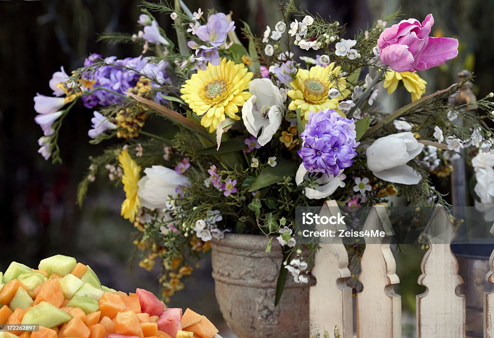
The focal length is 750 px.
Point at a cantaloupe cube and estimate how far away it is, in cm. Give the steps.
Location: (50, 293)
Edges: (34, 300), (61, 289)
Size in the image = √((61 − 34)² + (300 − 289)²) = 29 px
True size ≈ 3.4 cm
Distance = focal length × true size / size in the image = 750 × 3.4 / 29 = 87.9 cm
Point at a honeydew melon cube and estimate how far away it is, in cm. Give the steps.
Location: (45, 316)
Edges: (24, 315), (71, 316)
Size in the image = √((71 − 24)² + (316 − 315)²) = 47 px
True size ≈ 5.2 cm
Distance = focal length × true size / size in the image = 750 × 5.2 / 47 = 83.0 cm
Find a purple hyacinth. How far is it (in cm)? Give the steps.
Location: (121, 77)
Edges: (82, 96), (167, 63)
Size in the image = √((167 − 82)² + (96 − 63)²) = 91 px
True size ≈ 14.1 cm
Distance = focal length × true size / size in the image = 750 × 14.1 / 91 = 116.2 cm
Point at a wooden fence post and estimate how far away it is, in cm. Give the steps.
Location: (440, 283)
Edges: (438, 205), (441, 337)
Size in the image = √((441 − 438)² + (337 − 205)²) = 132 px
True size ≈ 16.5 cm
Distance = focal length × true size / size in the image = 750 × 16.5 / 132 = 93.8 cm
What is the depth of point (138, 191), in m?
1.132
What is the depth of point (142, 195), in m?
1.119
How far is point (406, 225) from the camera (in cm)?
97.3
